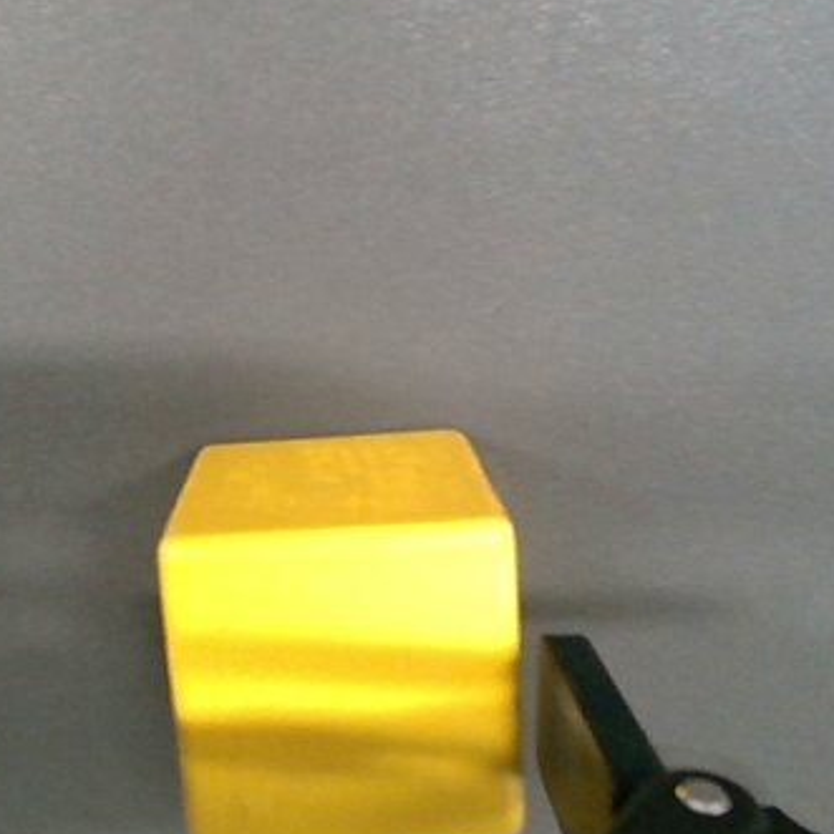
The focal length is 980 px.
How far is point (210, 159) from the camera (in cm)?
17.5
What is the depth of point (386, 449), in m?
0.170
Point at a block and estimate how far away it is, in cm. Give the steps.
Location: (343, 568)
Edge pixels: (167, 654), (516, 632)
Span in the image = √((516 − 167)² + (654 − 632)²) = 350 px
Physical span ≈ 4.8 cm
Depth = focal length × physical span / span in the image = 980 × 4.8 / 350 = 13.4 cm
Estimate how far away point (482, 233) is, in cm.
17.6
